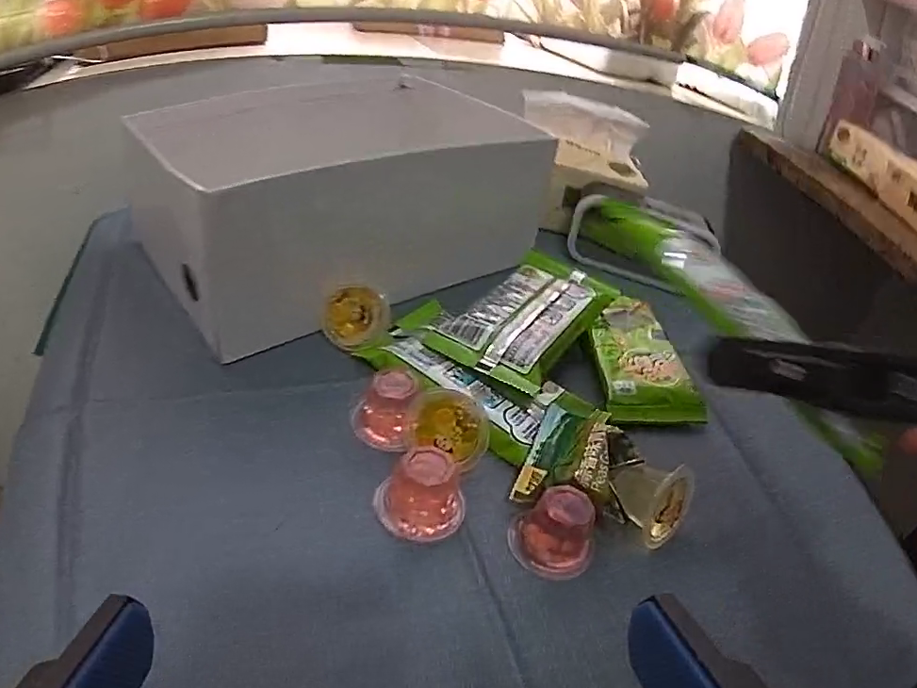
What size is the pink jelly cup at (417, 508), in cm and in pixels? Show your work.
Real span ≈ 4.8 cm
Endpoints: (397, 537), (453, 460)
Apparent span = √((453 − 397)² + (537 − 460)²) = 95 px
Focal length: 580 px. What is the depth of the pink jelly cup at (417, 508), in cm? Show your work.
Distance = focal length × real span ÷ apparent span = 580 × 4.8 ÷ 95 = 29.3 cm
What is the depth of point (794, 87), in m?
0.615
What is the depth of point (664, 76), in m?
0.675
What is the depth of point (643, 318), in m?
0.416
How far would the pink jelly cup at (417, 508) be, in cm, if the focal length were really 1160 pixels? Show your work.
Distance = focal length × real span ÷ apparent span = 1160 × 4.8 ÷ 95 = 58.6 cm
